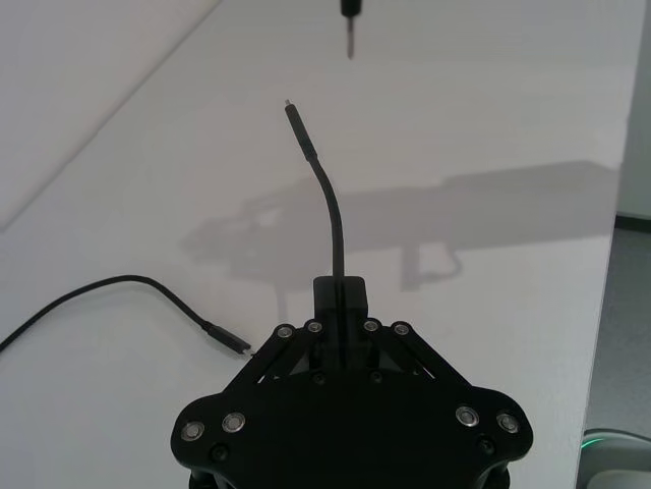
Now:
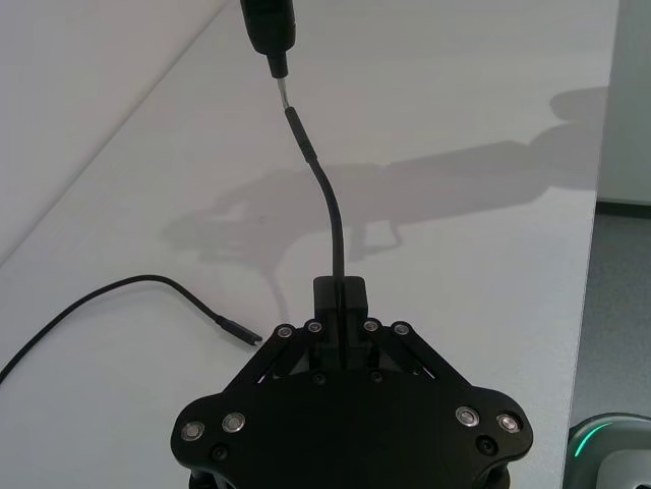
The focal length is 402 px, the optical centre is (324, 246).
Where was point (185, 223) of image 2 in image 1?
[175, 221]
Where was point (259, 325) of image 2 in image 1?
[248, 333]
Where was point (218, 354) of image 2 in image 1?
[202, 363]
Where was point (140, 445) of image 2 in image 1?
[114, 460]
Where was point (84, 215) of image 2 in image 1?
[70, 208]
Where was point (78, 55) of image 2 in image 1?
[72, 40]
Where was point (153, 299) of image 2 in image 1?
[136, 300]
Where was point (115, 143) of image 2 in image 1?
[107, 133]
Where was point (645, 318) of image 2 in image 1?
[640, 333]
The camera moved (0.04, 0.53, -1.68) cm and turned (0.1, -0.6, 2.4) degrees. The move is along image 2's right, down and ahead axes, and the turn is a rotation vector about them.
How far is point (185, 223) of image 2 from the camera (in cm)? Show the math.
Same point in image 1: (175, 221)
Lens distortion: small
With the camera's turn undone = (175, 221) rotated by (-0.1, 0.6, -2.4) degrees = (179, 228)
Disparity in x = 179 - 185 = -6 px, too small to triangulate
Depth ≈ 35.8 cm
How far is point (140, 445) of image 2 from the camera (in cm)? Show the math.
Same point in image 1: (114, 460)
Lens distortion: small
With the camera's turn undone = (114, 460) rotated by (-0.1, 0.6, -2.4) degrees = (128, 468)
Disparity in y = 468 - 445 = 23 px
Pixels from centre = 468 - 246 = 222 px
Depth = (focal length * move down - pixels from centre * move ahead) / disparity = (402 * 0.53 - 222 * (-1.68)) / 23 = (213.06 - (-372.96)) / 23 = 586.02 / 23 = 25.5 cm
